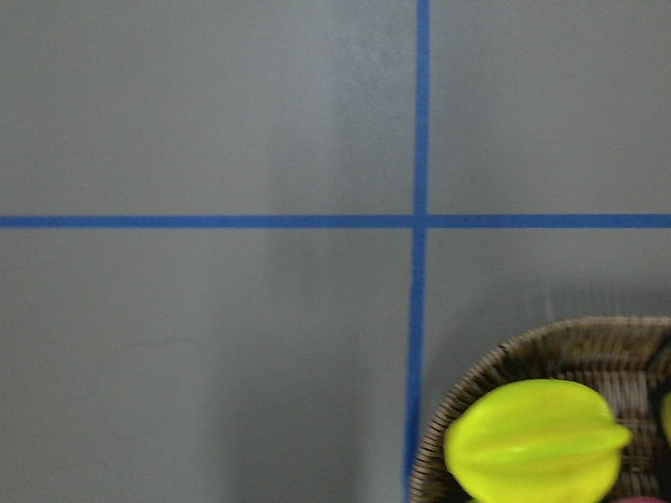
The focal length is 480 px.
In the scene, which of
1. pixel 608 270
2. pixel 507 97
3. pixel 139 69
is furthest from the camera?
pixel 139 69

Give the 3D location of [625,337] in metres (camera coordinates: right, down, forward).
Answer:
(0.179, 0.054, 0.298)

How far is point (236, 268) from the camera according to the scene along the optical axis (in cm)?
36.1

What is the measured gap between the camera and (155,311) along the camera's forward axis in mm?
361

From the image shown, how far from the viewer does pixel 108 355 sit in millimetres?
359

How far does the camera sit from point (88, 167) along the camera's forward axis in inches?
15.19

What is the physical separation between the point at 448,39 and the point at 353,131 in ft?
0.340

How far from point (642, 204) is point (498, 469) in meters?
0.215

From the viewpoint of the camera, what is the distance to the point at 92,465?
0.346m

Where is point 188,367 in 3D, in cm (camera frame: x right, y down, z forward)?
(-10.7, 8.6, 35.2)

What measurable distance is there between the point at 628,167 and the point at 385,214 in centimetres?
17.7

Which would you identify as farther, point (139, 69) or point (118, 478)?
point (139, 69)

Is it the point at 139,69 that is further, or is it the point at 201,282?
the point at 139,69

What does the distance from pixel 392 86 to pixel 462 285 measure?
0.161 m

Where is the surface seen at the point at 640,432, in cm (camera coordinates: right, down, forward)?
(19.8, 11.9, 31.4)

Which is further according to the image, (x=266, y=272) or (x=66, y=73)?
(x=66, y=73)

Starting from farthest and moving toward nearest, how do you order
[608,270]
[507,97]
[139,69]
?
[139,69]
[507,97]
[608,270]

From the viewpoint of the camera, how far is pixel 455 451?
269 millimetres

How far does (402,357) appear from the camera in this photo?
340mm

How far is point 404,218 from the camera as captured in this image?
0.356 m

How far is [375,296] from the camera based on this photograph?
0.349 meters

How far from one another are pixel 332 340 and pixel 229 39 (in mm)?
255

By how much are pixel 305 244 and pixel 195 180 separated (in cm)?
10.1
